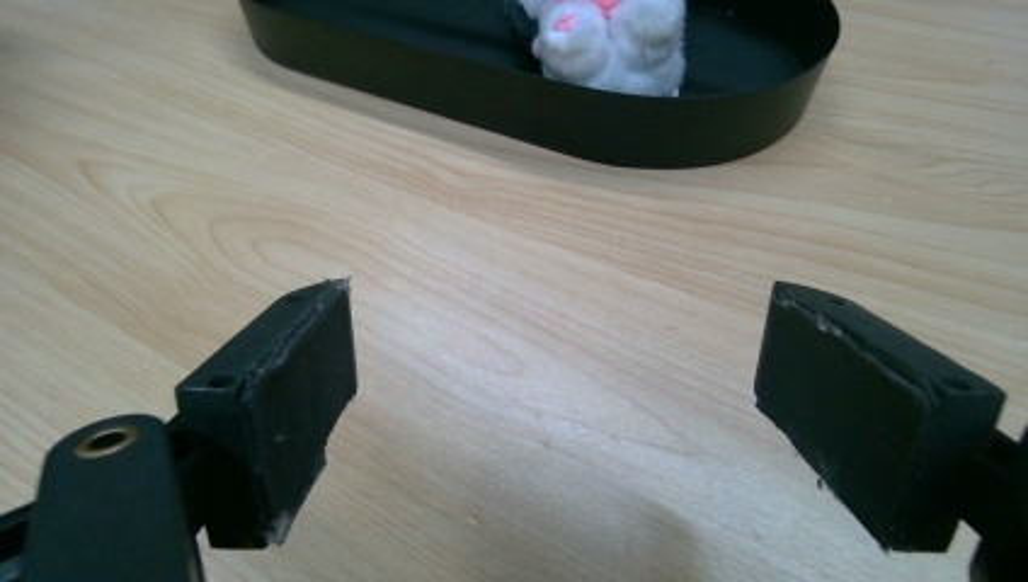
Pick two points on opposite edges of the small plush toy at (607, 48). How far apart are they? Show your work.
Physical span: about 5.7 cm
Opposite edges: (532, 48), (682, 48)
Apparent span = 682 - 532 = 150 px
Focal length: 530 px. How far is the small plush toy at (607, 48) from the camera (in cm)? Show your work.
Depth = focal length * physical span / apparent span = 530 * 5.7 / 150 = 20.1 cm
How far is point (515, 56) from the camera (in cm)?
25.2
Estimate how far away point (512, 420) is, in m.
0.136
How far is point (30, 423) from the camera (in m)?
0.138
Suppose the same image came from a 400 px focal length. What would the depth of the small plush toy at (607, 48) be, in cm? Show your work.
Depth = focal length * physical span / apparent span = 400 * 5.7 / 150 = 15.2 cm
